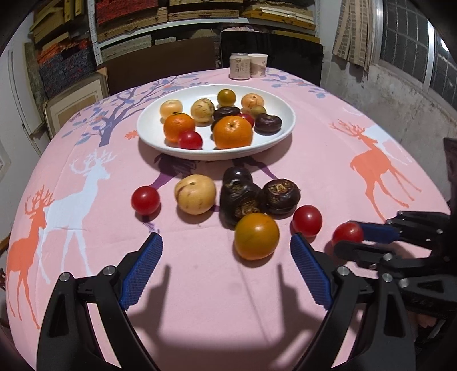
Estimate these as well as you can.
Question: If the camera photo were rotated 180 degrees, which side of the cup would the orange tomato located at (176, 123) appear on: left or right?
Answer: Right.

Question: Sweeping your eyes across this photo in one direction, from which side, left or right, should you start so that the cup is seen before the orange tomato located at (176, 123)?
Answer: Right.

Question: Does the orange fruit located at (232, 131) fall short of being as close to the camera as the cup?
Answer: No.

